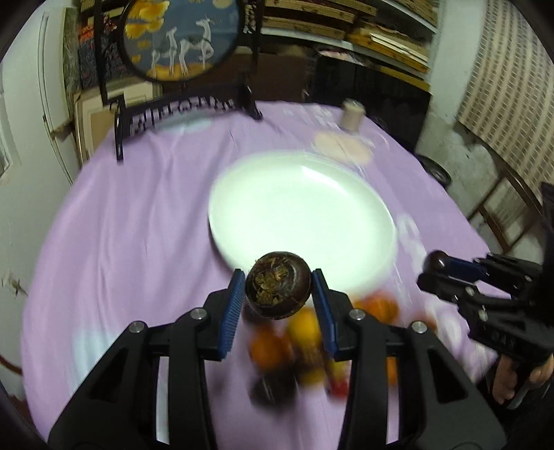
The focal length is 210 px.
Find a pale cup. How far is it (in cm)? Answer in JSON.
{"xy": [352, 116], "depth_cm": 52.8}
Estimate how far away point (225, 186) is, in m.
0.285
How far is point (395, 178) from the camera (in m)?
0.421
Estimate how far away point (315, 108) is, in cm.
66.3
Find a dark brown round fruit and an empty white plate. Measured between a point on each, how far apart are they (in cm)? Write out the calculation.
Dark brown round fruit: at (278, 282), depth ≈ 11.5 cm
Empty white plate: at (301, 207), depth ≈ 31.1 cm
Gap in the image plane ≈ 6.3 cm
Depth gap = 31.1 - 11.5 = 19.6 cm
Straight-line distance = √(gap in the image plane² + depth gap²) = √(6.3² + 19.6²) = 20.6 cm
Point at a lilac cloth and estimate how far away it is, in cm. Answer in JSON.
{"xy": [138, 225], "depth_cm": 25.3}
